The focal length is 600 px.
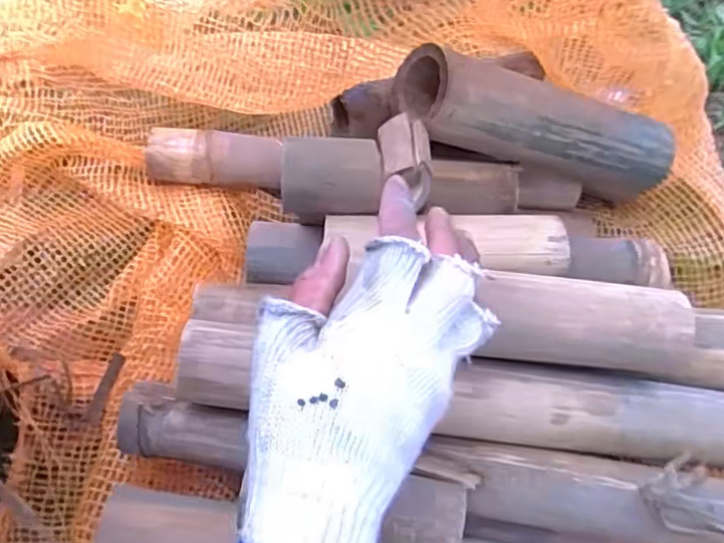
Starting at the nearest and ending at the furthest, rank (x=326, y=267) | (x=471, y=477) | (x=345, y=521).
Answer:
(x=345, y=521), (x=326, y=267), (x=471, y=477)

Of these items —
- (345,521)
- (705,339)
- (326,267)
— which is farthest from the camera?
(705,339)

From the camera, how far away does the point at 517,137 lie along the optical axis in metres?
0.45

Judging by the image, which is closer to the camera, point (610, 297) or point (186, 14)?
point (610, 297)

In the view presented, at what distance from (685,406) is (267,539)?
0.32 meters

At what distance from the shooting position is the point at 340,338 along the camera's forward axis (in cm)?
26.6

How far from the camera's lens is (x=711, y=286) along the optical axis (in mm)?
562

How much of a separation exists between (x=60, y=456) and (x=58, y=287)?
0.14 m

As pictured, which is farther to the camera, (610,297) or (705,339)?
(705,339)

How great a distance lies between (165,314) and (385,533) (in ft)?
0.80

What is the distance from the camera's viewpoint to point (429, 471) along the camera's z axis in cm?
38.4

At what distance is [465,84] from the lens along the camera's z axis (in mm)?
427

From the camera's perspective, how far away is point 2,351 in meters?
0.46

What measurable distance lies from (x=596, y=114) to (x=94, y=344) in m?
0.44

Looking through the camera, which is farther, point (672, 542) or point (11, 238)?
point (11, 238)

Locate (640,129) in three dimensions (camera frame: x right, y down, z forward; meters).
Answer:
(0.227, -0.116, 0.500)

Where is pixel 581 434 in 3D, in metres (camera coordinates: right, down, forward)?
(0.147, 0.109, 0.413)

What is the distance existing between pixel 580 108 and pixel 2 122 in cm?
50.8

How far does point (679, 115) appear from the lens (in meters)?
0.64

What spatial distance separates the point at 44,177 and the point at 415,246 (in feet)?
1.35

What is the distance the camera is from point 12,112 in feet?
1.78

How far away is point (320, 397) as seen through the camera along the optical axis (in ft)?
0.84

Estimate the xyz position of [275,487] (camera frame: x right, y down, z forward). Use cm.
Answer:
(-3.6, 8.9, 25.0)
